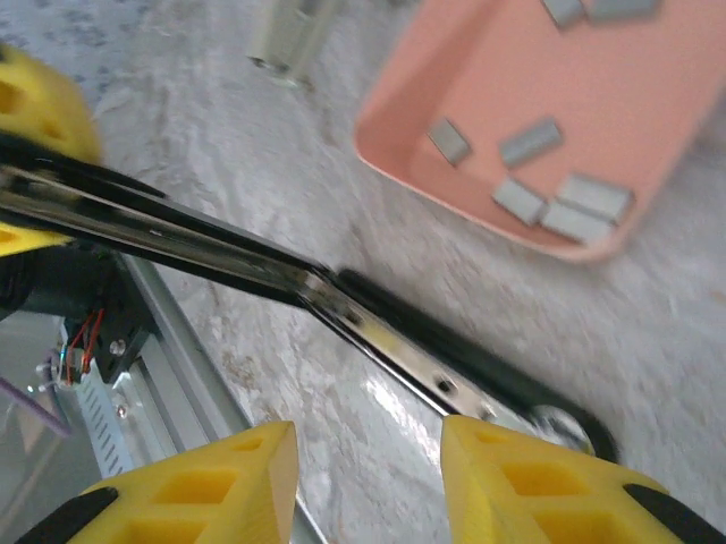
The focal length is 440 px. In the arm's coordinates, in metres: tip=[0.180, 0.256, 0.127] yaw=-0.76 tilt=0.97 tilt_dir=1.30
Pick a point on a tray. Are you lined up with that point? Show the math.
Tray: at (629, 87)
Where the gripper would land if it went straight down: (523, 438)
Gap right in the picture ≈ 0.067 m
Gap up in the picture ≈ 0.137 m
Picture right, in the arm's axes = (cos(yaw), sin(yaw)) = (cos(-0.76), sin(-0.76)) = (0.725, -0.689)
Picture up, in the arm's axes = (-sin(yaw), cos(yaw)) = (0.689, 0.725)
Move = gap right * picture right + gap up * picture up = 0.067 * (0.725, -0.689) + 0.137 * (0.689, 0.725) = (0.143, 0.053) m
Target = tip + move = (0.180, 0.256) + (0.143, 0.053) = (0.323, 0.309) m
Distance to move = sqrt(0.143^2 + 0.053^2) = 0.153 m
Lined up (within 0.02 m)? 0.153 >= 0.02, so no
